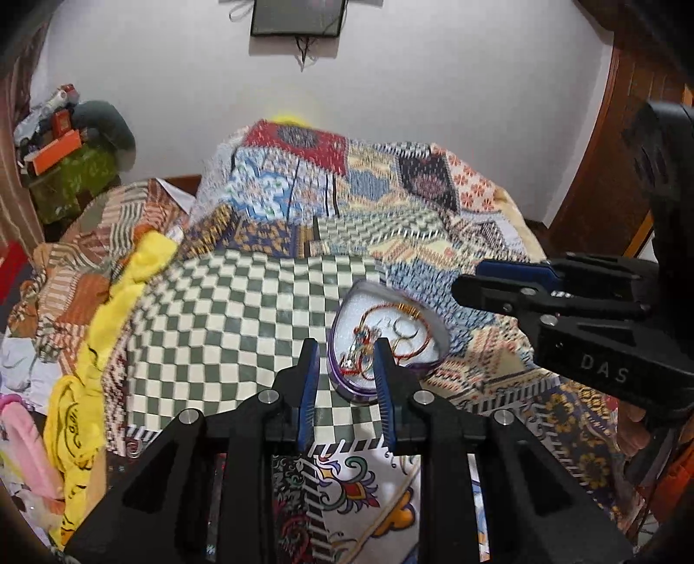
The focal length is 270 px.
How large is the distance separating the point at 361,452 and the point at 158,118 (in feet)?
5.204

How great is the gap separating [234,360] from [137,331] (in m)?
0.114

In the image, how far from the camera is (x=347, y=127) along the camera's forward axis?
1211mm

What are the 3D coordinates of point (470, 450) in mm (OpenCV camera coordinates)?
(37, 52, 63)

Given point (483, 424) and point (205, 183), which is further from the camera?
point (205, 183)

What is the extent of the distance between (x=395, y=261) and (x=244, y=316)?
0.561 ft

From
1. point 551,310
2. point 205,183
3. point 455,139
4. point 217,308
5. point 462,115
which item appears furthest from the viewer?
point 455,139

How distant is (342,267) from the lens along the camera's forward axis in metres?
0.276

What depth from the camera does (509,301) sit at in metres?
0.112

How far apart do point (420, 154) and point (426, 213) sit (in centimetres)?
35.2

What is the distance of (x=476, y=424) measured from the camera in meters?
0.067

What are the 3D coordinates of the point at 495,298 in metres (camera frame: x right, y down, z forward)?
(0.075, 0.009, 0.120)

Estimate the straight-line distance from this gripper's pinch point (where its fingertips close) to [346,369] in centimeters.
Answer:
6.3

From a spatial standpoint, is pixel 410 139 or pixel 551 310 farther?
pixel 410 139

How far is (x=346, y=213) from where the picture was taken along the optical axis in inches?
18.09

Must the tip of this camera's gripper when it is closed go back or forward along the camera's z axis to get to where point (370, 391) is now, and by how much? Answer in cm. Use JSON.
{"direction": "forward", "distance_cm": 4.7}

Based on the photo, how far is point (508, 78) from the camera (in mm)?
987

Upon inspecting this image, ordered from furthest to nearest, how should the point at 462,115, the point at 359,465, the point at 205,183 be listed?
the point at 462,115 > the point at 205,183 > the point at 359,465

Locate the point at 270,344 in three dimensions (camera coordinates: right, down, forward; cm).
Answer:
(-6.4, 5.4, 21.0)

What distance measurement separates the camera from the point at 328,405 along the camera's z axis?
190 mm

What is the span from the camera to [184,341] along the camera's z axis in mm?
188

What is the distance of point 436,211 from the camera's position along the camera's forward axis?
0.439 meters

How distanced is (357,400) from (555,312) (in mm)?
156

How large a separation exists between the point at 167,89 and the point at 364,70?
996 mm

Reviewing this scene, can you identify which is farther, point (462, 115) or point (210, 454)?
point (462, 115)

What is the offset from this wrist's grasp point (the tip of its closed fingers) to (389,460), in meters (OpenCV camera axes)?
(0.030, 0.094, 0.026)

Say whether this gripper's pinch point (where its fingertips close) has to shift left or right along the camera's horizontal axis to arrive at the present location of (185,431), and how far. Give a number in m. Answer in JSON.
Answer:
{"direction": "left", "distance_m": 0.047}
